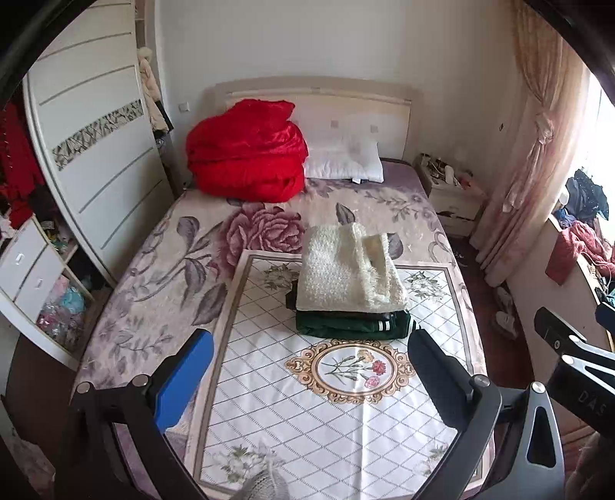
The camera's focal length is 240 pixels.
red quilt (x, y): (x=246, y=157)
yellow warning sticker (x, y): Yellow warning sticker not visible
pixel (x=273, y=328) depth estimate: 26.3 inches
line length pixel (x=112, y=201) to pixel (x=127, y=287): 33.7 inches
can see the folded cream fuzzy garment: Yes
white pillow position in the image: (x=341, y=164)
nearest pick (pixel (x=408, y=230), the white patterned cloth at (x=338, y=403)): The white patterned cloth at (x=338, y=403)
